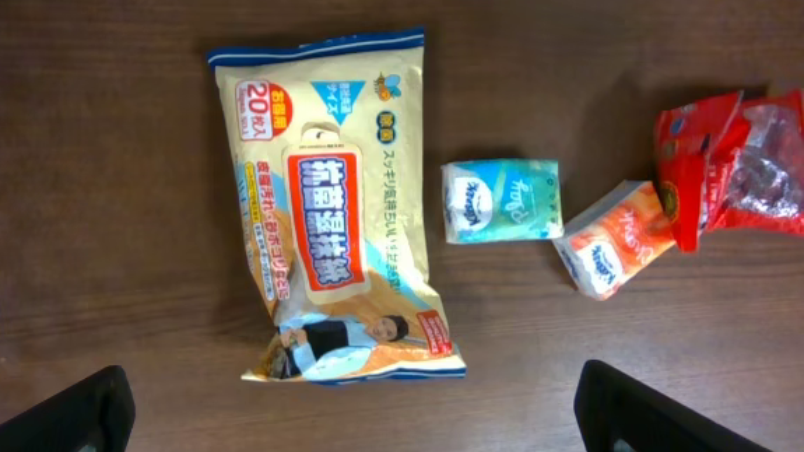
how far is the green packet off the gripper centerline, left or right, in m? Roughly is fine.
0.09 meters to the right.
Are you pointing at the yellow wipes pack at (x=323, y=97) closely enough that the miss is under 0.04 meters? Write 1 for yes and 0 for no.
1
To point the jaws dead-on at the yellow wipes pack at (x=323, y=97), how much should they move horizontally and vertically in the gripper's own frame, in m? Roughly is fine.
0.02 meters to the left and 0.02 meters up.
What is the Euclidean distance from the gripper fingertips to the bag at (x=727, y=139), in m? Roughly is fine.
0.32 meters.
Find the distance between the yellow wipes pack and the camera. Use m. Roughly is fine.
0.28 meters.
